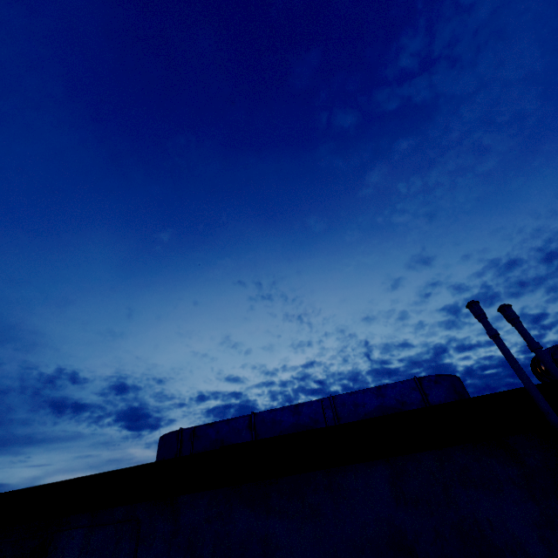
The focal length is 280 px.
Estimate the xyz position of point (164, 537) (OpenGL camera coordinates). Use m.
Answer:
(-0.88, -1.98, -2.13)

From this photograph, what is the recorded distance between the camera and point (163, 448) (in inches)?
142

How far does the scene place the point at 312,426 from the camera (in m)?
3.22

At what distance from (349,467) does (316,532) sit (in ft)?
1.48

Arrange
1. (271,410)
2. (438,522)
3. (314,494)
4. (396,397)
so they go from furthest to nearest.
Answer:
(271,410), (396,397), (314,494), (438,522)

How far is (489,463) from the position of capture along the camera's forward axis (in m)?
1.87

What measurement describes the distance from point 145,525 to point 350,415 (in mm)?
2151

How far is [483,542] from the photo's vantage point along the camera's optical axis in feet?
5.46

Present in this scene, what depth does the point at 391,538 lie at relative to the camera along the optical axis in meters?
1.79

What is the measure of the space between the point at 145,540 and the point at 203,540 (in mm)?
502

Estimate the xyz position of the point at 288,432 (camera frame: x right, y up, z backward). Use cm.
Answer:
(11, -179, -326)

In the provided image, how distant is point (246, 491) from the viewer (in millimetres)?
2166

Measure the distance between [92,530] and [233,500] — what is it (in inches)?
49.3

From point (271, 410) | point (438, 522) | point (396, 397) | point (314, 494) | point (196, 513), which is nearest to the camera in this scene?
point (438, 522)

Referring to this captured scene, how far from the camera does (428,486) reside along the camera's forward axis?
74.0 inches

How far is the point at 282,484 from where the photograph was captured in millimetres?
2127

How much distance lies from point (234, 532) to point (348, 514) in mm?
843

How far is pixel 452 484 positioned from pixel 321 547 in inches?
38.2

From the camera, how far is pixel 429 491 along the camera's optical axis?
187 cm

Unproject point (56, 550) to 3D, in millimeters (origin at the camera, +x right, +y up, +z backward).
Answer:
(-1832, -2234, -2295)

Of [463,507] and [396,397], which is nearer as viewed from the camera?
[463,507]

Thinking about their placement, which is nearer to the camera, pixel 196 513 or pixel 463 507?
pixel 463 507

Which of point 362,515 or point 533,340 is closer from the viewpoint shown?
point 362,515
